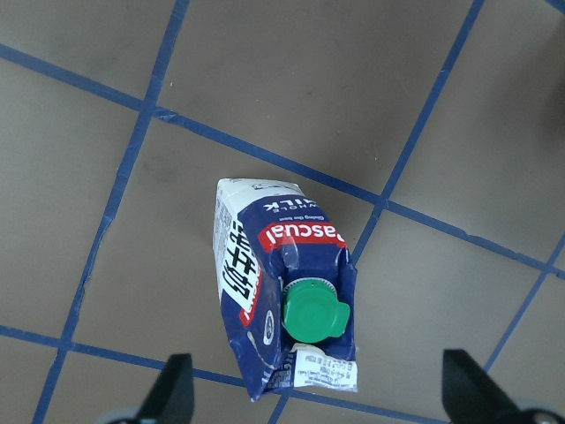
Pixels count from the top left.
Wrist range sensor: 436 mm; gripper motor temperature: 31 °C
<question>Is pixel (x=252, y=49) farther from the camera than pixel (x=297, y=214), or is it the other way around?</question>
<answer>Pixel (x=252, y=49) is more distant.</answer>
<question>Does the gap between the lens and the carton at (x=288, y=297) exceed 11 cm?</question>
<answer>yes</answer>
<question>How much distance separates the camera from pixel (x=133, y=302)?</question>
<answer>39.1 cm from the camera.</answer>
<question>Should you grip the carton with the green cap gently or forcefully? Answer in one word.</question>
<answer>Gently</answer>
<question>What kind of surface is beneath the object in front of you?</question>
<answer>Tiles with blue grout lines</answer>
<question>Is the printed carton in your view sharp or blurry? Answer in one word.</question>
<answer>Sharp</answer>
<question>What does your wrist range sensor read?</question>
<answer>436 mm</answer>
